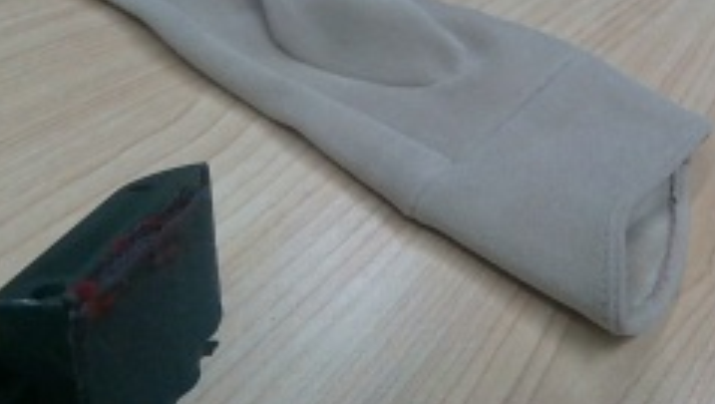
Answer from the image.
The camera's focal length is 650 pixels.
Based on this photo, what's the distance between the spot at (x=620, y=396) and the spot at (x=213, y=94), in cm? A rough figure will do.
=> 14cm
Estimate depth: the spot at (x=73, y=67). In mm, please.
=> 205mm
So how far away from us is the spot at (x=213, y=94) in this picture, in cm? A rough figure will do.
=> 20cm
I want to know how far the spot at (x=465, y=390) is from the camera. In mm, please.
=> 134mm
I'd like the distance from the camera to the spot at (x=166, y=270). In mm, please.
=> 83mm
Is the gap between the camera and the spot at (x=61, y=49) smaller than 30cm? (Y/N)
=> Y
